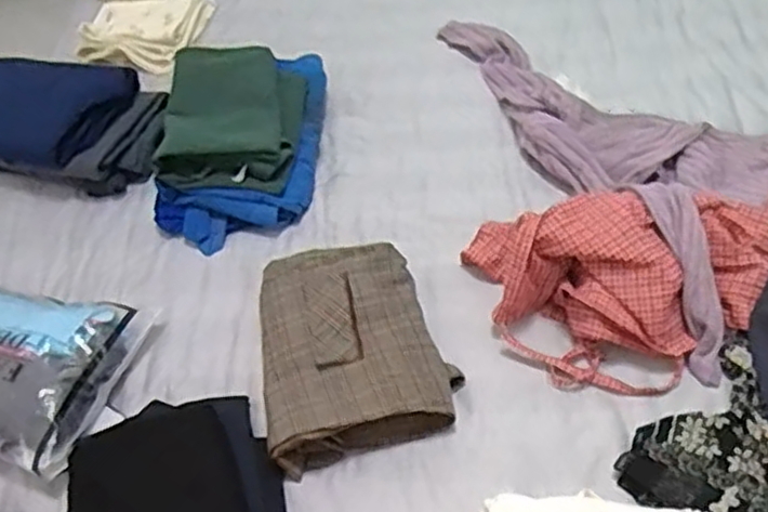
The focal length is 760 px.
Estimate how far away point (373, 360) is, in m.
0.89
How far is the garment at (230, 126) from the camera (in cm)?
114.7
